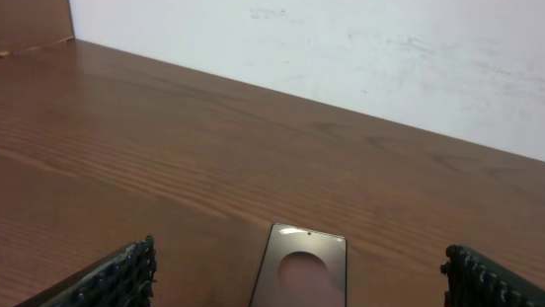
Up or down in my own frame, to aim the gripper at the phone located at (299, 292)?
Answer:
down
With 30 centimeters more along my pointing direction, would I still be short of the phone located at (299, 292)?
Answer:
no
